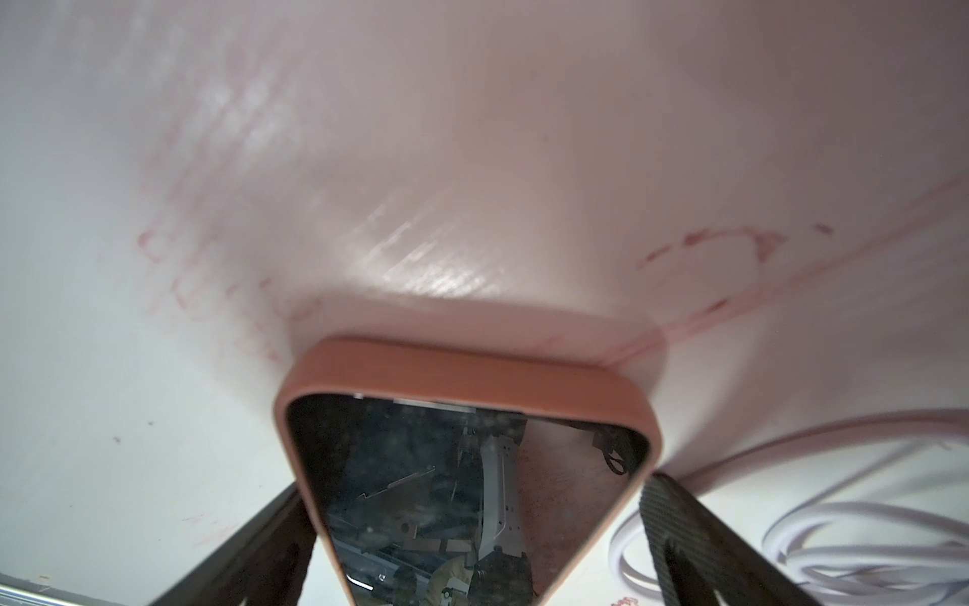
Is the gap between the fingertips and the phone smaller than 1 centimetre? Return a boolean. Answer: false
